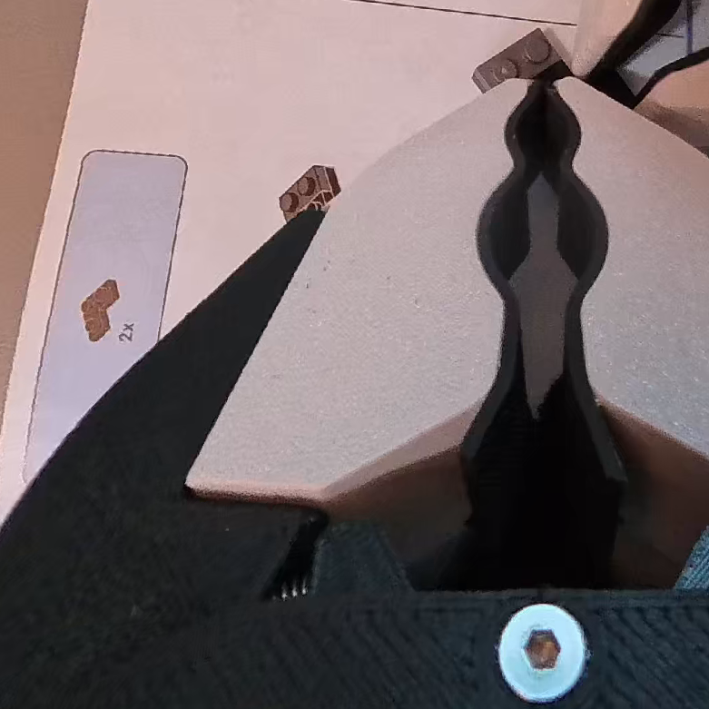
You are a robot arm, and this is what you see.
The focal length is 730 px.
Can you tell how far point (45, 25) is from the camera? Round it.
Approximately 14 centimeters
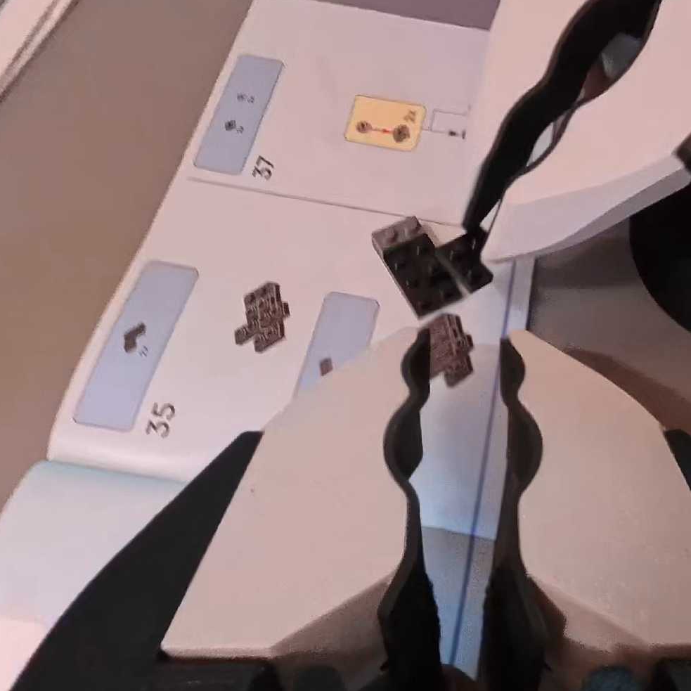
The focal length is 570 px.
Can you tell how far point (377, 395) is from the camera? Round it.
Approximately 10 centimeters
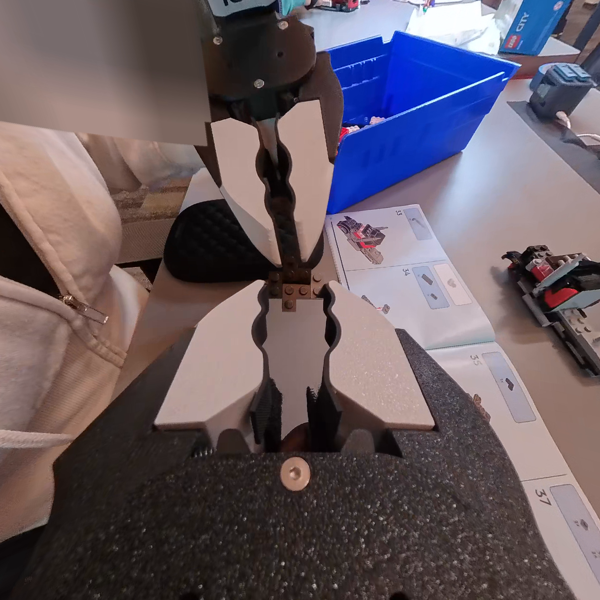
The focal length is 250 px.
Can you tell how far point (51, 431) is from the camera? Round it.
Approximately 18 centimeters
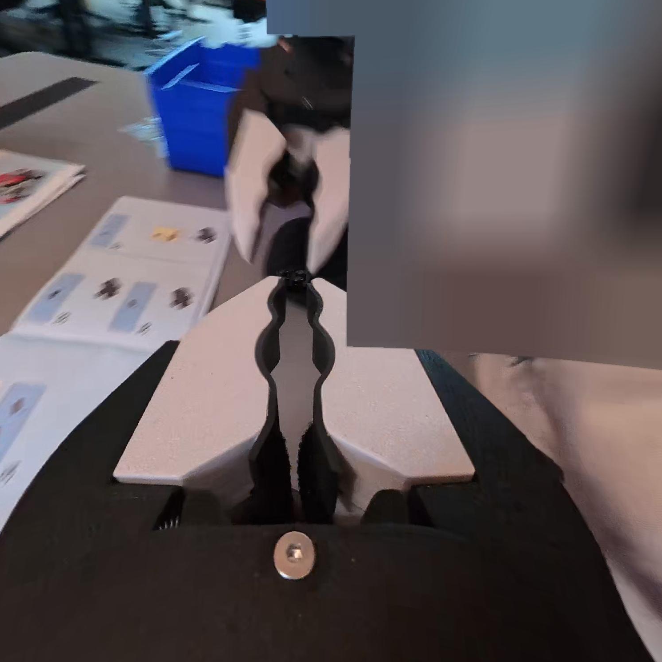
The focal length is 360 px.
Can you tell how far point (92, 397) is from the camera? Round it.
Approximately 21 centimeters
